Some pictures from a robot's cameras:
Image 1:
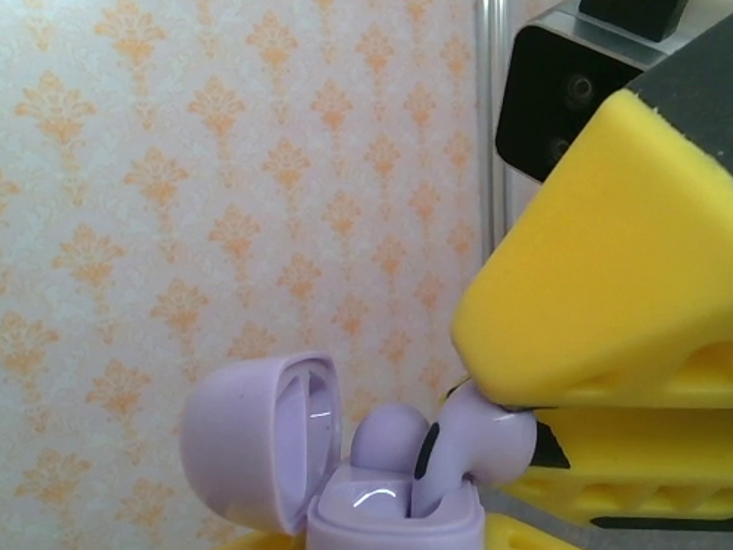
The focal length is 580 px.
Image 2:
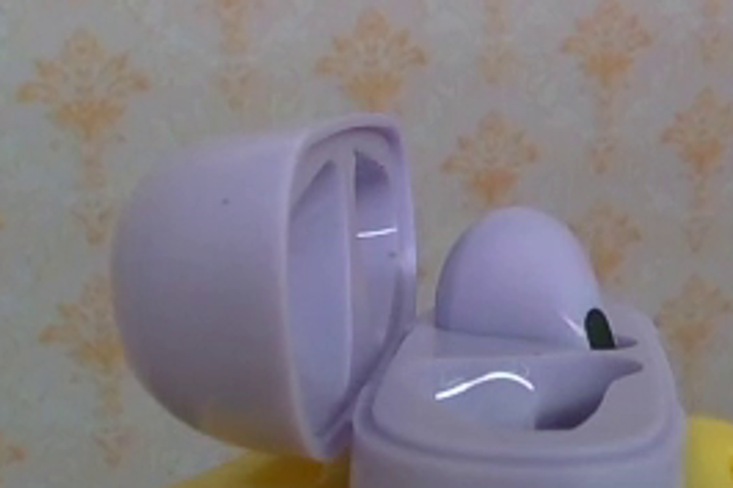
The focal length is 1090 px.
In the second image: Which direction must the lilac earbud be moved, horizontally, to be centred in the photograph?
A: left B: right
A: left
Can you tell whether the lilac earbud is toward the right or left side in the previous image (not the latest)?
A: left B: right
B: right
